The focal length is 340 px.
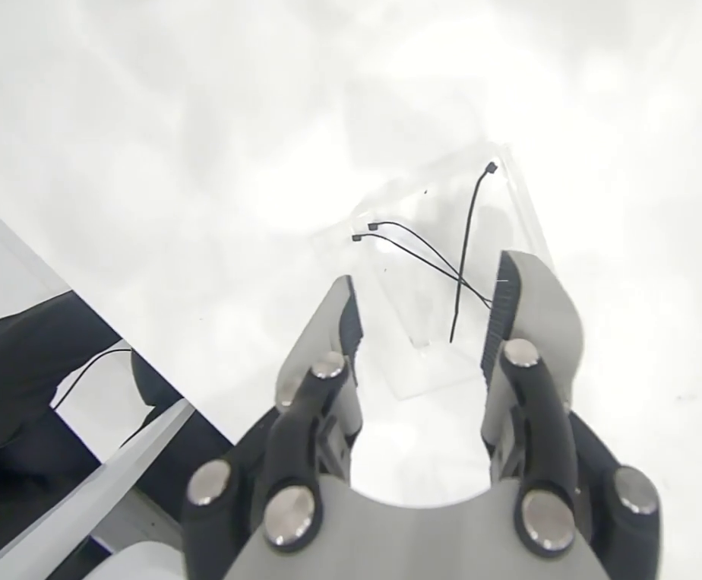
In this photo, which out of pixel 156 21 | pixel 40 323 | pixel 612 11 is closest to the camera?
pixel 612 11

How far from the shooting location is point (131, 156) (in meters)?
0.216

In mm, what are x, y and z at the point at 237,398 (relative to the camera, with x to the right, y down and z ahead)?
(-77, 77, 268)

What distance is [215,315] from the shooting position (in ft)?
0.799

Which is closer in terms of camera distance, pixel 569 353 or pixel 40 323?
pixel 569 353

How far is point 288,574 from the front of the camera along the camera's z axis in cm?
5.7

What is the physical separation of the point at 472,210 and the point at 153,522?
687 mm

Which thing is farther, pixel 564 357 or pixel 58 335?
pixel 58 335

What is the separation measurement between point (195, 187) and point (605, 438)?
284 millimetres

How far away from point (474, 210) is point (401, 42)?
0.083m

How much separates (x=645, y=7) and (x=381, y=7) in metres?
0.108

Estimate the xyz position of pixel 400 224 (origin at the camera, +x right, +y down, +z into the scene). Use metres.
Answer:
(0.028, -0.035, 0.177)

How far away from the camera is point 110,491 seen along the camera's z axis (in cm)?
39.2

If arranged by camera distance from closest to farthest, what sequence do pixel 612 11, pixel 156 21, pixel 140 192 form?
pixel 612 11 < pixel 156 21 < pixel 140 192

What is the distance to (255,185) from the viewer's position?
19.8 centimetres

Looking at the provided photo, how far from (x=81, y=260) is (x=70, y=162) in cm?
6.2

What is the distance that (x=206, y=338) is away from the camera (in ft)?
0.834

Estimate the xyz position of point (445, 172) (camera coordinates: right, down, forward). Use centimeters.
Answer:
(4.8, -5.8, 16.0)

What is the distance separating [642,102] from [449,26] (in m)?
0.089

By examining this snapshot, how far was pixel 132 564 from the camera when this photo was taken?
32.2cm

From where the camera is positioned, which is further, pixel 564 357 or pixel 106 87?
pixel 106 87

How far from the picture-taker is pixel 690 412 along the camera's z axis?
0.158 meters

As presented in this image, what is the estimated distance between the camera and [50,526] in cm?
34.4
